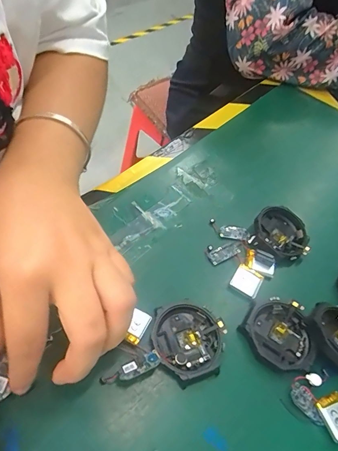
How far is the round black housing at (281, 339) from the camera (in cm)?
23.4
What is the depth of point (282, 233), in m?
0.276
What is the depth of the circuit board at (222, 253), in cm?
27.4
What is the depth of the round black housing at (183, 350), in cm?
22.4
